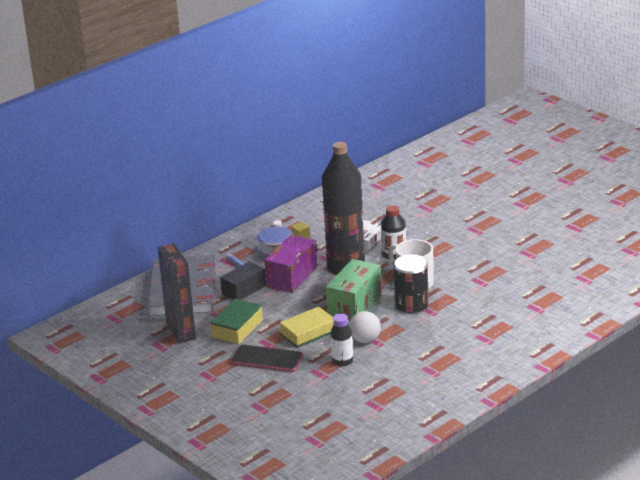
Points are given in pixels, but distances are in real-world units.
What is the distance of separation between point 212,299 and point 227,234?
329 millimetres

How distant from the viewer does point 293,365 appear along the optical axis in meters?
3.48

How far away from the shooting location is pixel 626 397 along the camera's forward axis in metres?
4.35

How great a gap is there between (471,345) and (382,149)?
1143mm

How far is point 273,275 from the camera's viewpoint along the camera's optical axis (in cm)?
374.0

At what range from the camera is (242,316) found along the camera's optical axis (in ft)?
11.78

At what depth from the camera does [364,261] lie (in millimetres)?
3812

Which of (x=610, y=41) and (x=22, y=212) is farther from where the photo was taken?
(x=610, y=41)

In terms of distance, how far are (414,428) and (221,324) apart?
0.52 metres

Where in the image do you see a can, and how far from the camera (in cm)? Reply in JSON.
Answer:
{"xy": [411, 284], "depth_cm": 359.9}

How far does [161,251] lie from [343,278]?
15.84 inches

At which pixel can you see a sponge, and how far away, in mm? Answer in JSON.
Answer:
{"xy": [236, 321], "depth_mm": 3576}

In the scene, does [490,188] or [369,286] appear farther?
[490,188]

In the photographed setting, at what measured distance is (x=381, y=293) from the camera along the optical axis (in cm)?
371.5

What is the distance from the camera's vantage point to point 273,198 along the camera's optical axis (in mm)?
4325

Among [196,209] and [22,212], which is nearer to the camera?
[22,212]

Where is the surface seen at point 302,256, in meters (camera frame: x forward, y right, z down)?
(3.749, -0.039, 0.037)

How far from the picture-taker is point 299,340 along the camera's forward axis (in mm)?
3542

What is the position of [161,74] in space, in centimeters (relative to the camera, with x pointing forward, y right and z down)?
(391.9, -37.1, -38.8)
